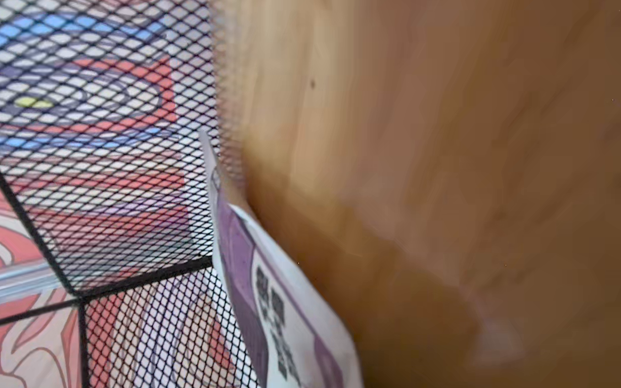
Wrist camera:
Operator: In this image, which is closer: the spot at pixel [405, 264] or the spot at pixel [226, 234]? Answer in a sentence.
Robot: Of the spot at pixel [226, 234] and the spot at pixel [405, 264], the one nearer the lens is the spot at pixel [405, 264].
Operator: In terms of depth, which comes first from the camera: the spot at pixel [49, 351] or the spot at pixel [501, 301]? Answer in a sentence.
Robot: From the camera's viewpoint, the closer of the spot at pixel [49, 351] and the spot at pixel [501, 301] is the spot at pixel [501, 301].
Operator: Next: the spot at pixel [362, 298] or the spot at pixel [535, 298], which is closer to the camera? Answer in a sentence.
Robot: The nearer to the camera, of the spot at pixel [362, 298] and the spot at pixel [535, 298], is the spot at pixel [535, 298].
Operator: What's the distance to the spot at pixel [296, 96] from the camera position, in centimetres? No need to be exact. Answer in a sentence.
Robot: Looking through the camera, the spot at pixel [296, 96] is about 8 centimeters away.
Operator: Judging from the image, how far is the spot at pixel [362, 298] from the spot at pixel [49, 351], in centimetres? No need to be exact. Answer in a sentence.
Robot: The distance separating the spot at pixel [362, 298] and the spot at pixel [49, 351] is roughly 60 centimeters.
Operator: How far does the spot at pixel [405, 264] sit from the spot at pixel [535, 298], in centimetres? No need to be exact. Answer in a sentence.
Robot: The distance separating the spot at pixel [535, 298] and the spot at pixel [405, 264] is roughly 2 centimeters.
